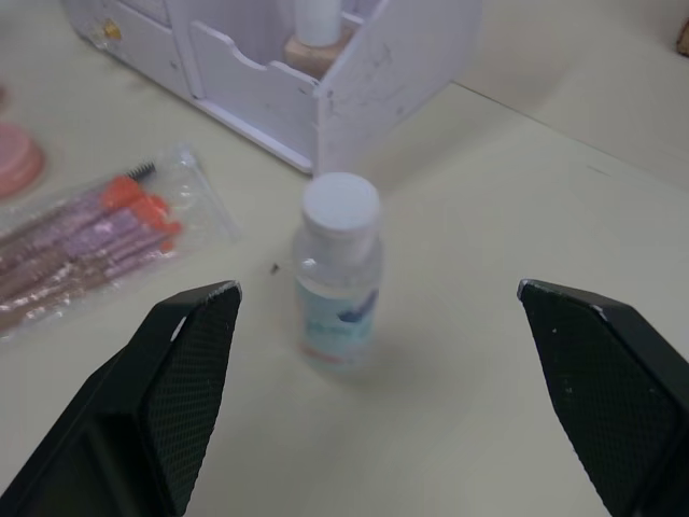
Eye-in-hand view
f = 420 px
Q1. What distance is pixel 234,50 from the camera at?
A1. 250 mm

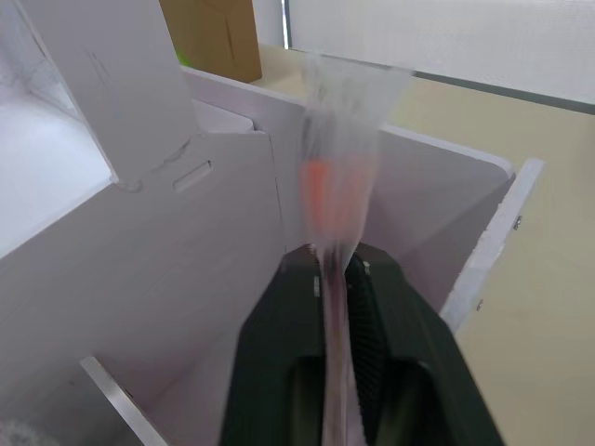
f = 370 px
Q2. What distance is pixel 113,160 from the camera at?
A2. 123 mm

